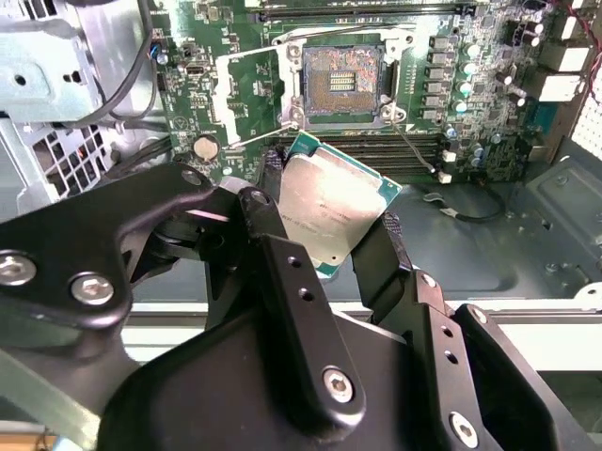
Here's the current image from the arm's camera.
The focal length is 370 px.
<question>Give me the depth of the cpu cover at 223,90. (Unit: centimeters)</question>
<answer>24.1</answer>
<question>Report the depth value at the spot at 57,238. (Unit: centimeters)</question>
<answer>6.7</answer>
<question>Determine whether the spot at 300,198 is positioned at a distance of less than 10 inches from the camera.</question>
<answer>Yes.</answer>
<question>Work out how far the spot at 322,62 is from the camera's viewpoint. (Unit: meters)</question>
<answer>0.273</answer>
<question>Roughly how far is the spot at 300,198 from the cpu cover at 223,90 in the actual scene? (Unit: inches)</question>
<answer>5.3</answer>
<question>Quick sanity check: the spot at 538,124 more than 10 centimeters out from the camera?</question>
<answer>Yes.</answer>
